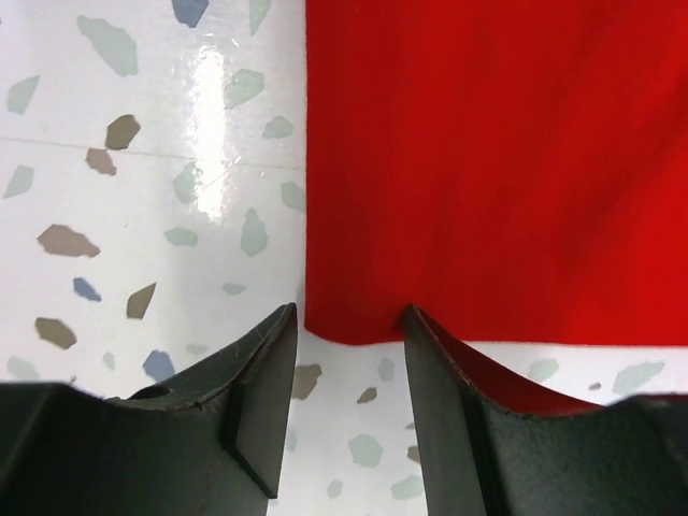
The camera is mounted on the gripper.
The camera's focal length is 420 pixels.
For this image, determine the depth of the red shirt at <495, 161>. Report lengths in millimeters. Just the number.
140
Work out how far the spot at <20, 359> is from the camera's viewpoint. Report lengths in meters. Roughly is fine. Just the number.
0.17
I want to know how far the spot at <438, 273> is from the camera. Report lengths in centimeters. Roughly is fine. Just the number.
15
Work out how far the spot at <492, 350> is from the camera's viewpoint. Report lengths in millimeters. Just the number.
169
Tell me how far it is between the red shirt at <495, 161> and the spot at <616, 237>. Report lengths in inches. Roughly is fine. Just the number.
2
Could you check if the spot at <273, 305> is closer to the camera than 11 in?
yes
